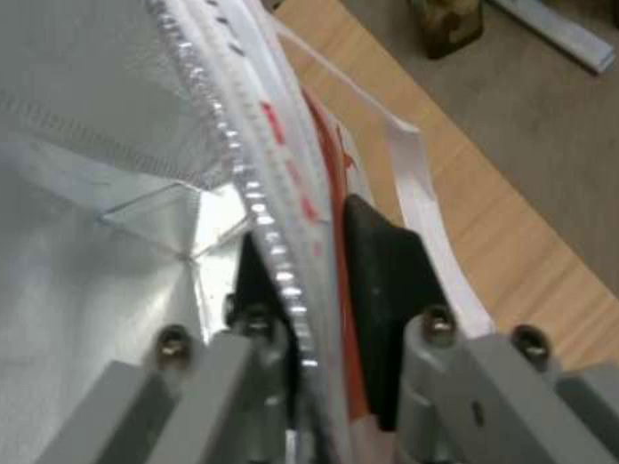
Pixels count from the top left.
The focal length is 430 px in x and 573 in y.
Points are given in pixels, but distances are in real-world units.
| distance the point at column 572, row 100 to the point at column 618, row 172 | 199 mm |
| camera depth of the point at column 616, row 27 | 1186 mm |
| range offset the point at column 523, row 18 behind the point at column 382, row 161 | 840 mm |
